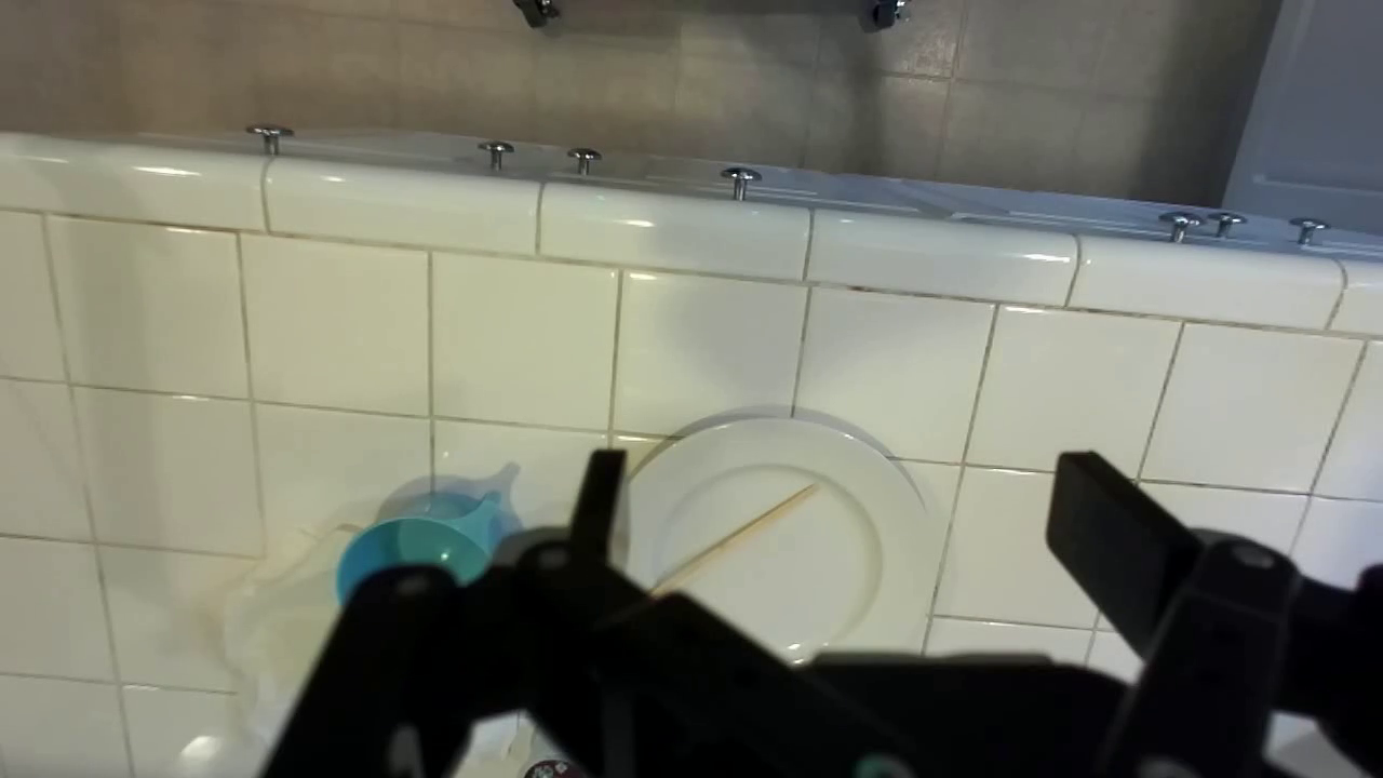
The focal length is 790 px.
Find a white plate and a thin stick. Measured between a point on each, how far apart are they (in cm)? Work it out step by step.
White plate: pixel (823, 581), depth ≈ 51.4 cm
Thin stick: pixel (790, 504), depth ≈ 49.6 cm
Difference in the image plane ≈ 5.8 cm
Depth difference = 51.4 - 49.6 = 1.8 cm
Total distance = √(difference in the image plane² + depth difference²) = √(5.8² + 1.8²) = 6.1 cm
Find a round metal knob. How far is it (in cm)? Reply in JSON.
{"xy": [737, 174], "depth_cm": 57.1}
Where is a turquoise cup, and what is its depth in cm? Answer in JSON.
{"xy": [458, 527], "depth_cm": 45.3}
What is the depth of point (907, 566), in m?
0.503
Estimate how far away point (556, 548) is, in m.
0.116
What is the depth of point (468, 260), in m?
0.465
